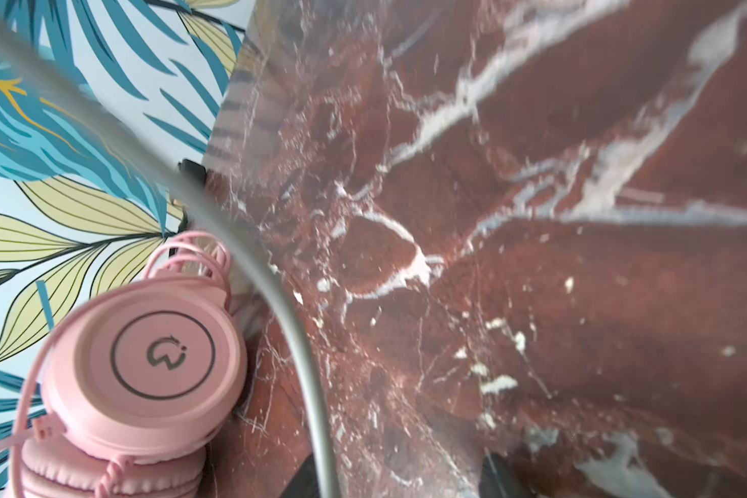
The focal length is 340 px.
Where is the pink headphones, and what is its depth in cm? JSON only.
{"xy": [140, 365], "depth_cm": 19.2}
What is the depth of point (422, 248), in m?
0.146
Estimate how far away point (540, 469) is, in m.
0.093
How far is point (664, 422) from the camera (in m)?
0.077
